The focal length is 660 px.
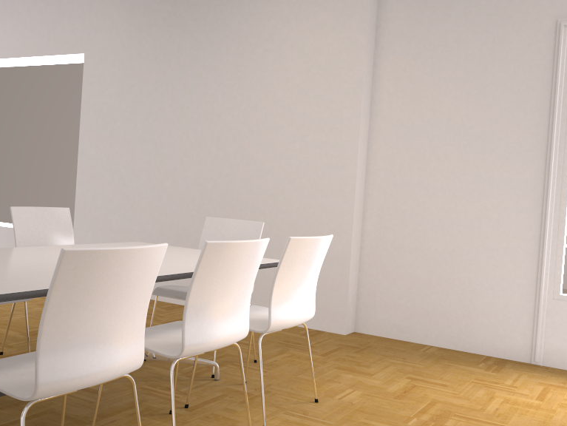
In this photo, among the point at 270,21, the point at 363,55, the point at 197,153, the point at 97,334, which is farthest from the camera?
the point at 197,153

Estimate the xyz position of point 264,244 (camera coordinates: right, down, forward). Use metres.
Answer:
(-0.08, 0.14, 2.89)

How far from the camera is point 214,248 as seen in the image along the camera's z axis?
258cm

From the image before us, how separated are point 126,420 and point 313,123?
10.3ft

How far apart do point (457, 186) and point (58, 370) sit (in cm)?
377

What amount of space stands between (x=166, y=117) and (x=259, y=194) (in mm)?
1304

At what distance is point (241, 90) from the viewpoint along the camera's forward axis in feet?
19.4

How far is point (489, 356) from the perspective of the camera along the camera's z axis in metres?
4.99

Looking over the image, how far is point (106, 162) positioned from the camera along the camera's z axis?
6.74 meters

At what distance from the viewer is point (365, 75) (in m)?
5.35

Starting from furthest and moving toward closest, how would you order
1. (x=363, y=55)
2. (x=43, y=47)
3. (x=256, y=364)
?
(x=43, y=47), (x=363, y=55), (x=256, y=364)

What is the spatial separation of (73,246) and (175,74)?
2808 mm

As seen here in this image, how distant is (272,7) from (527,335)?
343cm

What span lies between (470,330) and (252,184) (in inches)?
87.4

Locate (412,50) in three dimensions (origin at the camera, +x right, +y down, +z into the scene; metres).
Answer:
(1.04, -1.32, 5.31)

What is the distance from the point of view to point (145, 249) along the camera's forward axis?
2.19 m

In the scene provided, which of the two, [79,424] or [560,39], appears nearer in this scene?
[79,424]

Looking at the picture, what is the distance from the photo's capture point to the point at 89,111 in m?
6.87

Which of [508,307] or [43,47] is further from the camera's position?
[43,47]

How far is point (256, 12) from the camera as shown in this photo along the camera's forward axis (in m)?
5.84

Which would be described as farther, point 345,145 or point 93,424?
point 345,145

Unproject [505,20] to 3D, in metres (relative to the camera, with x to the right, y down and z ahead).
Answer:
(1.68, -1.46, 4.94)

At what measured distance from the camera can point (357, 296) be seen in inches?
218
